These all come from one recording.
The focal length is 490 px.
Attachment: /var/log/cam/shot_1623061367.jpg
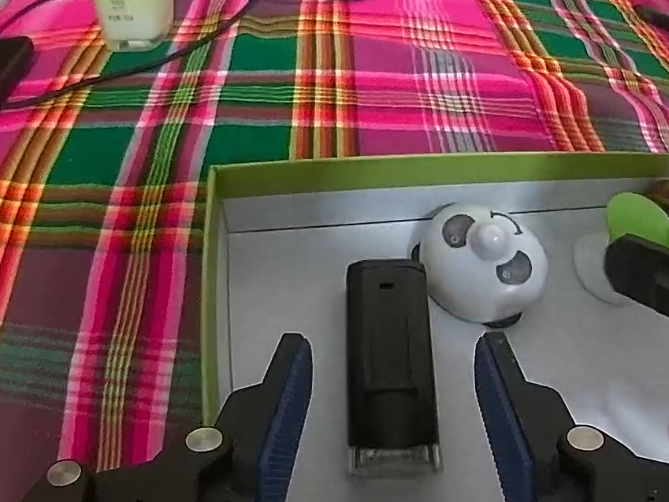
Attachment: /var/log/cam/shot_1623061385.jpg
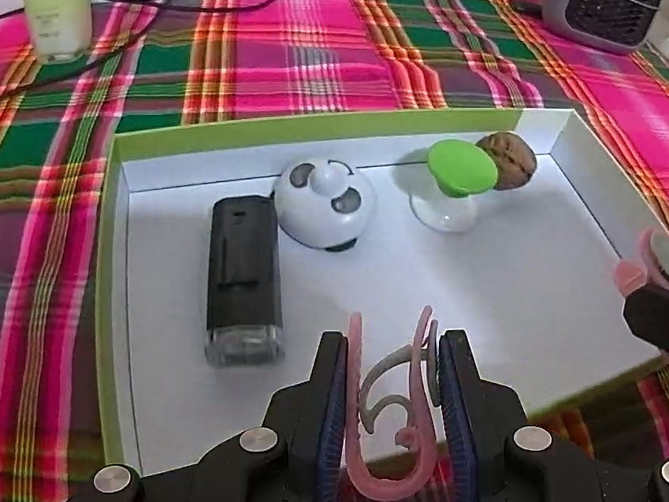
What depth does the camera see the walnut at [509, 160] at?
23.5 cm.
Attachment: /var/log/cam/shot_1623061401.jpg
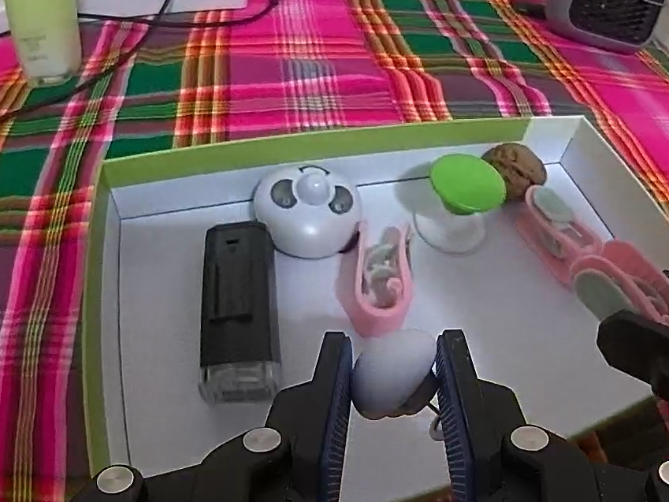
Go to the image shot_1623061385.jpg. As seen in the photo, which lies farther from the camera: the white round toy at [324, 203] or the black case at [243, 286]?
The white round toy.
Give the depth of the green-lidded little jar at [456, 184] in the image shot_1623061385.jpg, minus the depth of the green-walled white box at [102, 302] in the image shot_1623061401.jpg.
5.9 cm.
